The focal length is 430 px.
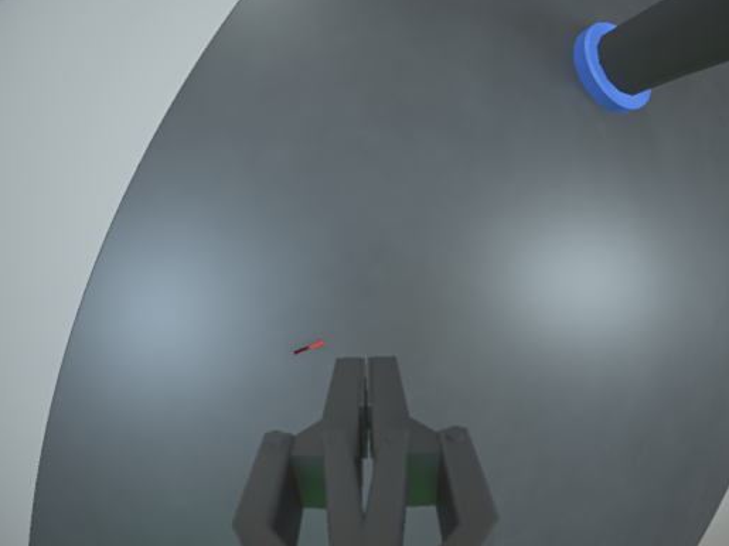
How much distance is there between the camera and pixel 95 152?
95.5 centimetres

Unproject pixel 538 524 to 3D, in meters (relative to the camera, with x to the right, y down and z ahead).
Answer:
(0.164, 0.242, 0.337)

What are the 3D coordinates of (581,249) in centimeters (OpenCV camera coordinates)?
(18.3, -1.9, 33.0)

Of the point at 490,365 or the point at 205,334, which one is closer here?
the point at 205,334

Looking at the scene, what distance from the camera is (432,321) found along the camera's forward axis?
1.004 feet

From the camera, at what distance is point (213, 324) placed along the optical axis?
27.6 centimetres

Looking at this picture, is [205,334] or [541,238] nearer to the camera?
[205,334]

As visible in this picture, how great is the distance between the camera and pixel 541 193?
32.0 centimetres

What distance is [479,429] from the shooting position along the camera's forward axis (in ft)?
1.04

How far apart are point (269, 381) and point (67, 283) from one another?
39.00 inches

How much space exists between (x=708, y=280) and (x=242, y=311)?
477mm

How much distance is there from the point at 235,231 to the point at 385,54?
17.0 centimetres

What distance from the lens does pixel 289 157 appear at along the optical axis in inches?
11.07

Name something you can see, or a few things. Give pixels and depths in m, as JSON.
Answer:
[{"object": "bolt", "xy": [310, 347], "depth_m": 0.285}]

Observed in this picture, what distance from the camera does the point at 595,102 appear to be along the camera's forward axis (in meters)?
0.33

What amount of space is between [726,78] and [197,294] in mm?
659

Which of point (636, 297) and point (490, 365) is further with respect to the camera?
point (636, 297)

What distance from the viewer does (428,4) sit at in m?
0.30
